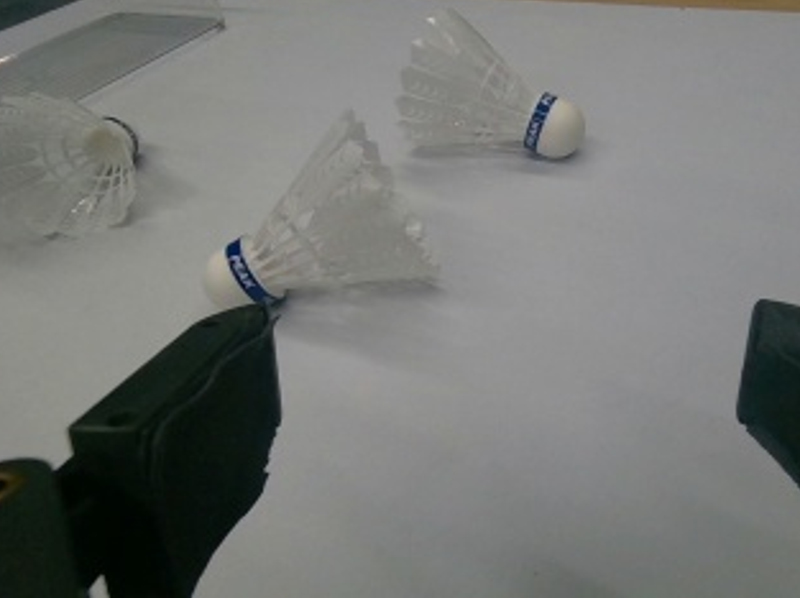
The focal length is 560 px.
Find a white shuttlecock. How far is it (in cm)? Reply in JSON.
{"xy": [54, 154], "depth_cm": 25.0}
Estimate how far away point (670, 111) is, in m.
0.277
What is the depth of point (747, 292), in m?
0.186
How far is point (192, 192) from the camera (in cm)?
27.2
